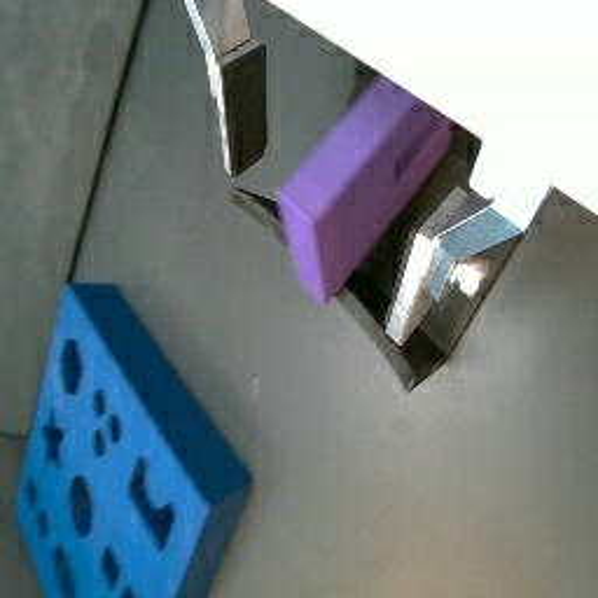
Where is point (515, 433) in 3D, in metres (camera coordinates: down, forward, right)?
(0.052, 0.192, 0.118)

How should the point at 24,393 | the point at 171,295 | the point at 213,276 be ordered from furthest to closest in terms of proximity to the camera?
1. the point at 24,393
2. the point at 171,295
3. the point at 213,276

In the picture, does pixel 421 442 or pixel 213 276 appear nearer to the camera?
pixel 421 442

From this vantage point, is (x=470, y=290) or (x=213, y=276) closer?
(x=470, y=290)

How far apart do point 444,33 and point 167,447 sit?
0.864 feet

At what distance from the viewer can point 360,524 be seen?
239 millimetres

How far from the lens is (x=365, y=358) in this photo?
23.8 centimetres

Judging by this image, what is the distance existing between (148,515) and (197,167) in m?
0.22

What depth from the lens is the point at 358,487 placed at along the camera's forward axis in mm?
240

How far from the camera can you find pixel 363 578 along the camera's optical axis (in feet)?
0.78

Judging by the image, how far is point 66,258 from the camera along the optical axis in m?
0.43

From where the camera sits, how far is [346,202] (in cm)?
14.7

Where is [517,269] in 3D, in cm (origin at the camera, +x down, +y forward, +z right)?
(-1.3, 19.1, 11.9)

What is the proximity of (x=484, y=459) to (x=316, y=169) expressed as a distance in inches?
6.00

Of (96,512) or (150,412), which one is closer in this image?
(150,412)

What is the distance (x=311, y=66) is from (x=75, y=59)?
25.8cm

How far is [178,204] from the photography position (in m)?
0.34

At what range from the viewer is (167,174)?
0.35m

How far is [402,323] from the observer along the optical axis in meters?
0.13

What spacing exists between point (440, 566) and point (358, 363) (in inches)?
3.95

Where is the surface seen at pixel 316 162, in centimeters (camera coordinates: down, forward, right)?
(-4.2, 14.6, 1.0)

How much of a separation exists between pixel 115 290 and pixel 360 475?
0.29m

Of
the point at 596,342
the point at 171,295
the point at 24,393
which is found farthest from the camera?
the point at 24,393
